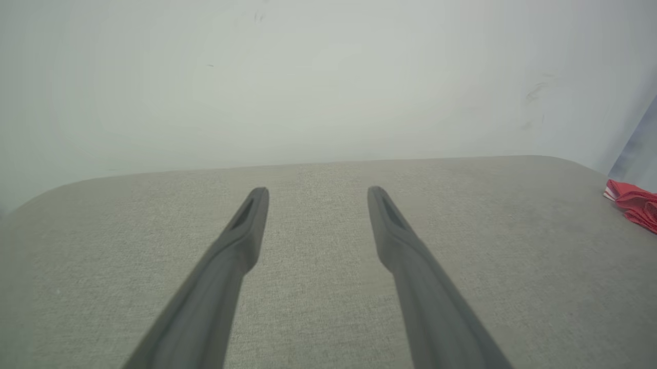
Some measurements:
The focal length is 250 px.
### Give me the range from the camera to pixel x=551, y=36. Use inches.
I'd say 24.2 in.

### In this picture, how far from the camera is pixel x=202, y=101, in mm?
The depth is 557 mm.

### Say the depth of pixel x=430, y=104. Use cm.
Roughly 64.8 cm.

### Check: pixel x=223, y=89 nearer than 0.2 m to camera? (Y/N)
N

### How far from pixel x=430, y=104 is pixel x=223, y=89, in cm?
Roughly 50.3 cm in a straight line.

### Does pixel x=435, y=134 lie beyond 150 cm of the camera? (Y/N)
N

